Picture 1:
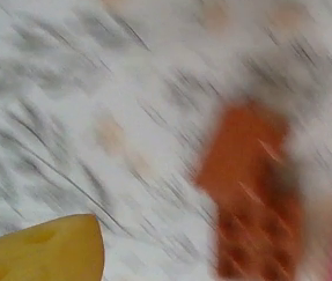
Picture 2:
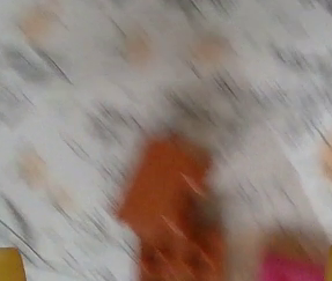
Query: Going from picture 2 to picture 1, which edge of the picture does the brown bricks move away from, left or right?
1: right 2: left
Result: 2: left
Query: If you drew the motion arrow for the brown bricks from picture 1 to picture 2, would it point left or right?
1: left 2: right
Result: 1: left
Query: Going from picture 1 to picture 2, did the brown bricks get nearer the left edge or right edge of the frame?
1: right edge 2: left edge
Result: 2: left edge
